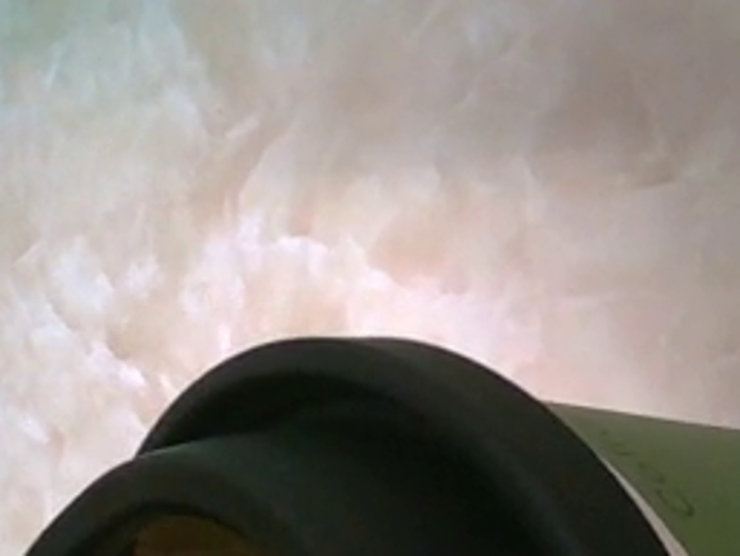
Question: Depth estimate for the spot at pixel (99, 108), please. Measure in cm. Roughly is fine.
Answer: Roughly 38 centimetres.

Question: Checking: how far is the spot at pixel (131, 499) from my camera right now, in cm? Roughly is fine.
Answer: Roughly 10 centimetres.

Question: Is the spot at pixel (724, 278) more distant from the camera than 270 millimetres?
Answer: Nope.

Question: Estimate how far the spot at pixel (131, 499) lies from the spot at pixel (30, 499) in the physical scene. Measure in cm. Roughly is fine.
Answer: Roughly 32 centimetres.

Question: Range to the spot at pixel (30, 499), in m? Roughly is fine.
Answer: Roughly 0.40 metres.

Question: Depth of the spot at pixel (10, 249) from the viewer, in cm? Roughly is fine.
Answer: Roughly 43 centimetres.

